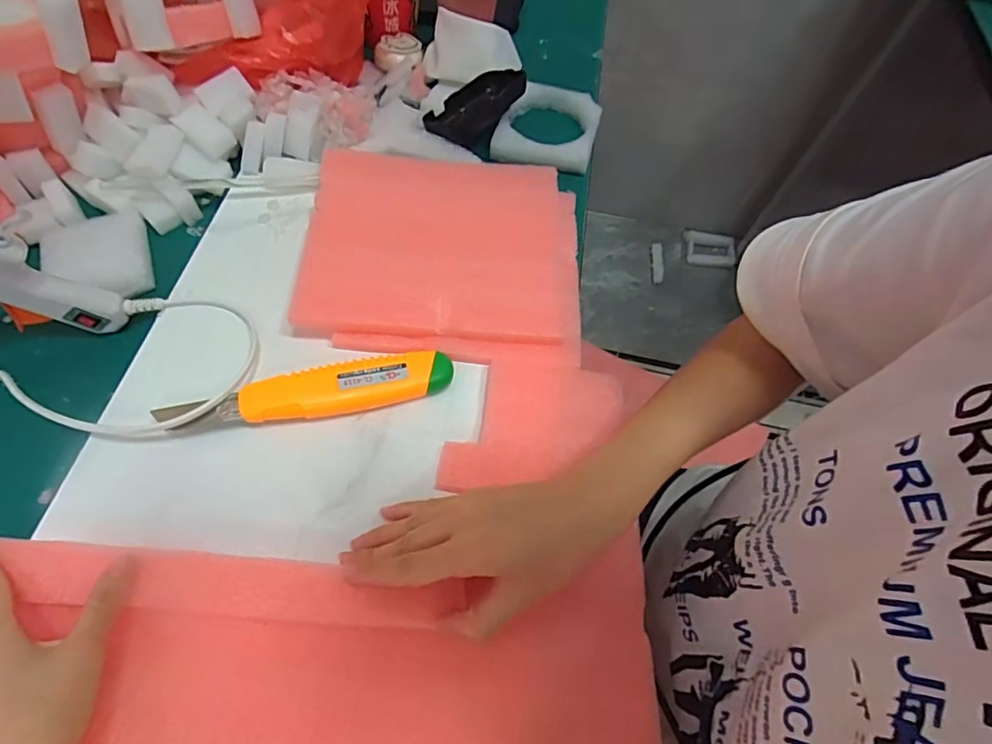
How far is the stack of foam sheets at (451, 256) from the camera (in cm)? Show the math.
Edges: (298, 265), (577, 265)
Physical size across the line of sight ~ 22.1 cm
Size in the image = 577 - 298 = 279 px
Focal length ~ 520 px
Depth = focal length * physical size / size in the image = 520 * 22.1 / 279 = 41.2 cm
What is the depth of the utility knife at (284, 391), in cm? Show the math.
Edges: (157, 421), (453, 366)
Physical size across the line of sight ~ 20.2 cm
Size in the image = sqrt((453 - 157)**2 + (421 - 366)**2) = 301 px
Depth = focal length * physical size / size in the image = 520 * 20.2 / 301 = 34.9 cm
